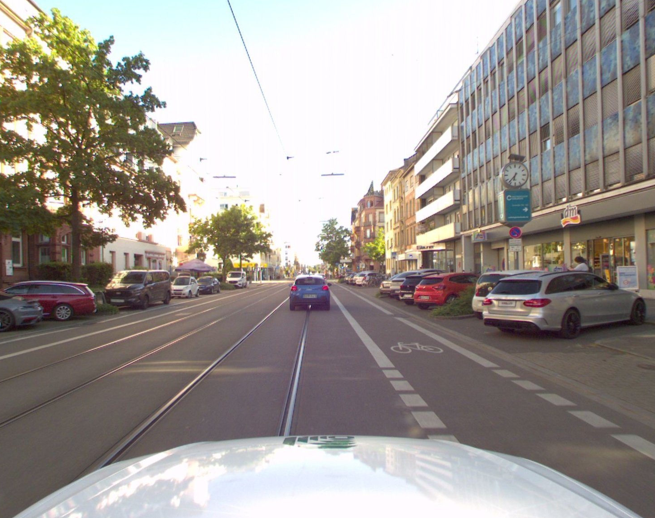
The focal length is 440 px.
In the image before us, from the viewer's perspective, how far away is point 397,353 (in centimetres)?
825

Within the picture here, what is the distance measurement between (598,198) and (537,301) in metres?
12.9

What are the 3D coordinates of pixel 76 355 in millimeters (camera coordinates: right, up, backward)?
(-5058, -1914, -8513)

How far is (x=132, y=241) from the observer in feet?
134

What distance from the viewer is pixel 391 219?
2796 inches

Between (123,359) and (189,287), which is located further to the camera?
(189,287)

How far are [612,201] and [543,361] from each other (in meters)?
13.4

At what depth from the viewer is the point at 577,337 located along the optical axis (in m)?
9.59

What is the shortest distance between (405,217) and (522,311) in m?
51.6

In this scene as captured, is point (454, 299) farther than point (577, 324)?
Yes

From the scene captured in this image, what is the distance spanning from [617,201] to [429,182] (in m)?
28.3

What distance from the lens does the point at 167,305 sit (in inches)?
931

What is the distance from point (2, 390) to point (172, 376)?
2.29 m

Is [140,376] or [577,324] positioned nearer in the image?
[140,376]

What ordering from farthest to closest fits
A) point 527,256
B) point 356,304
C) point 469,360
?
point 527,256
point 356,304
point 469,360

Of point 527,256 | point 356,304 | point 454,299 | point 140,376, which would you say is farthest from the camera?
point 527,256

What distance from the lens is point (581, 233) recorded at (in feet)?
71.5

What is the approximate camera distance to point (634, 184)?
17.3 m

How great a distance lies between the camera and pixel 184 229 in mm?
53922

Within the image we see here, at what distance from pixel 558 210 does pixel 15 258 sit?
30761 millimetres

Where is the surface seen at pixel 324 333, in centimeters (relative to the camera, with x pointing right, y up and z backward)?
(-10, -186, -1099)

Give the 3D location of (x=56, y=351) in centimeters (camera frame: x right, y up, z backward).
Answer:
(-581, -196, -905)

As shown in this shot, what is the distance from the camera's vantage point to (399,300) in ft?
76.9
